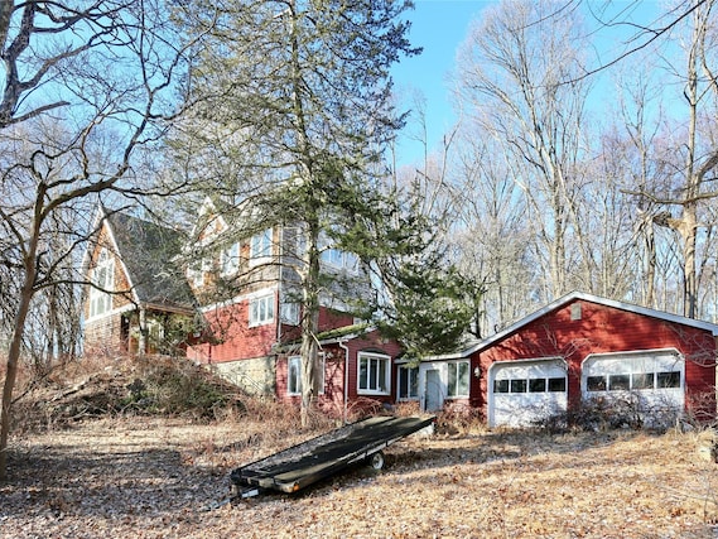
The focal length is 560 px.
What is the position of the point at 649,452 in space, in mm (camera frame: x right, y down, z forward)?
(5837, 3679, 11091)

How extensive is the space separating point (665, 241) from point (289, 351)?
20728 millimetres

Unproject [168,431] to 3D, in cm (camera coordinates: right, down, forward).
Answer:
(-536, 454, 1584)

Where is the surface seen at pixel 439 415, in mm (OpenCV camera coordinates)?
(2486, 4502, 17118)

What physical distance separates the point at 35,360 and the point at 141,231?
5410mm

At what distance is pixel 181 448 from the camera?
13292 millimetres

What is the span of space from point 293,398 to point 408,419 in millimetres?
8352

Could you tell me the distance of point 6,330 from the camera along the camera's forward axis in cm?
975

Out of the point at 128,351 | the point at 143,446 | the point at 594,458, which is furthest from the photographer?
the point at 128,351

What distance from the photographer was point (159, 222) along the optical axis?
10309mm

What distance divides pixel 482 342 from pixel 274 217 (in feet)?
26.8

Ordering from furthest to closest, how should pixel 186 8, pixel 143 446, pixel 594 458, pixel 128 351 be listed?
1. pixel 128 351
2. pixel 143 446
3. pixel 594 458
4. pixel 186 8

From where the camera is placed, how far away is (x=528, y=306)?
104 feet

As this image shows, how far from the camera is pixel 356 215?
14.4 metres

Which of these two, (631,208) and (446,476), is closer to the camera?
(446,476)

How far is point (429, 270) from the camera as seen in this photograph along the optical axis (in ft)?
47.3

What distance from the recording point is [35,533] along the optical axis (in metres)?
7.53

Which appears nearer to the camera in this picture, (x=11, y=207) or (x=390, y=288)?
(x=11, y=207)

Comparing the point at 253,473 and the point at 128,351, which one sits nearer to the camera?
the point at 253,473

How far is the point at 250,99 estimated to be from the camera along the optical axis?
1278 cm

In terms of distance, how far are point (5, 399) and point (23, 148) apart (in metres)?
4.09

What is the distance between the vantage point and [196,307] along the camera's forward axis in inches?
634

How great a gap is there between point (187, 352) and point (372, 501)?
58.0 feet
